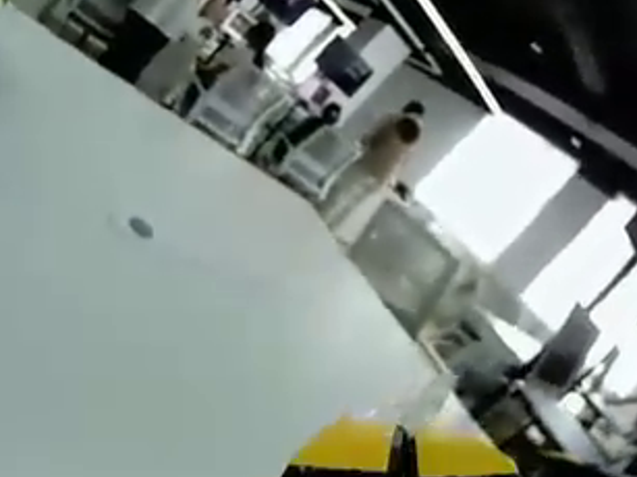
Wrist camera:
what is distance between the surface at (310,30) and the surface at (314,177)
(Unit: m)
The distance is about 2.990 m.
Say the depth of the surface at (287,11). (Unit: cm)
Estimated at 304.4 cm.
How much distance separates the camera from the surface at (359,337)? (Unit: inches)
The camera is 31.6 in from the surface at (359,337).
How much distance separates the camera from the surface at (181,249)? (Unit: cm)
About 59.1 cm from the camera.
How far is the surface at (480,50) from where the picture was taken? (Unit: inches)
The surface at (480,50) sits about 177.6 in away.
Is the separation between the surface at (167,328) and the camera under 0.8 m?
yes
